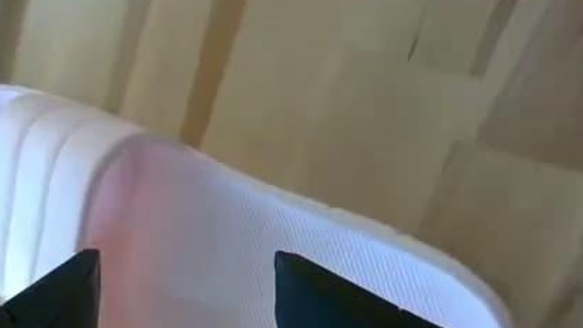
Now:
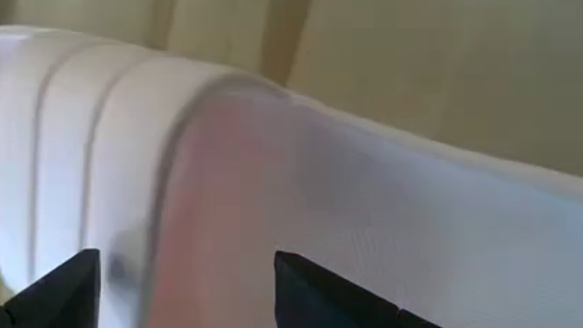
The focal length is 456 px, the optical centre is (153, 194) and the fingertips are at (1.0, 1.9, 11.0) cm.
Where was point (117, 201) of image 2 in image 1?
[59, 223]
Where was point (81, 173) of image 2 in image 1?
[41, 201]
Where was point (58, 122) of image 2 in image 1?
[29, 161]
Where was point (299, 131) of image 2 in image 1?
[188, 174]
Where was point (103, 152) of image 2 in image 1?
[53, 185]
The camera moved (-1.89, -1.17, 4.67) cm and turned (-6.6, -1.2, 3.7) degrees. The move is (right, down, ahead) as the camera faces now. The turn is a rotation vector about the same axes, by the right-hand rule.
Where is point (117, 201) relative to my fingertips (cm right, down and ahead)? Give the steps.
In image 1: (59, 223)
Lens distortion: small
With the camera's turn undone = (59, 223) rotated by (6.6, 1.2, -3.7) degrees = (69, 176)
Disparity in x = 69 − 117 = -48 px
Pixels from centre = 69 − 153 = -84 px
Depth = (focal length × move right − pixels from centre × move ahead) ÷ disparity = (456 × (-1.89) − (-84) × 4.67) ÷ (-48) = (-861.84 − (-392.28)) ÷ (-48) = -469.56 ÷ (-48) = 9.8 cm
Right of the camera = (x − centre x) × depth ÷ focal length = (117 − 153) × 9.8 ÷ 456 = -0.8 cm
Down from the camera = (y − centre y) × depth ÷ focal length = (201 − 194) × 9.8 ÷ 456 = 0.2 cm
Offset = (right, down, depth) − fingertips = (-0.8, 0.2, 9.8) − (1.0, 1.9, 11.0) = (-1.8, -1.7, -1.2) cm
Would the fingertips close on that exact spot? no
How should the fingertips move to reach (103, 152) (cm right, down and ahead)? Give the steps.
In image 1: (53, 185)
Lens distortion: small
With the camera's turn undone = (53, 185) rotated by (6.6, 1.2, -3.7) degrees = (60, 139)
Disparity in x = 60 − 103 = -43 px
Pixels from centre = 60 − 153 = -93 px
Depth = (focal length × move right − pixels from centre × move ahead) ÷ disparity = (456 × (-1.89) − (-93) × 4.67) ÷ (-43) = (-861.84 − (-434.31)) ÷ (-43) = -427.53 ÷ (-43) = 9.9 cm
Right of the camera = (x − centre x) × depth ÷ focal length = (103 − 153) × 9.9 ÷ 456 = -1.1 cm
Down from the camera = (y − centre y) × depth ÷ focal length = (152 − 194) × 9.9 ÷ 456 = -0.9 cm
Offset = (right, down, depth) − fingertips = (-1.1, -0.9, 9.9) − (1.0, 1.9, 11.0) = (-2.1, -2.8, -1.1) cm
Would the fingertips close on that exact spot? no
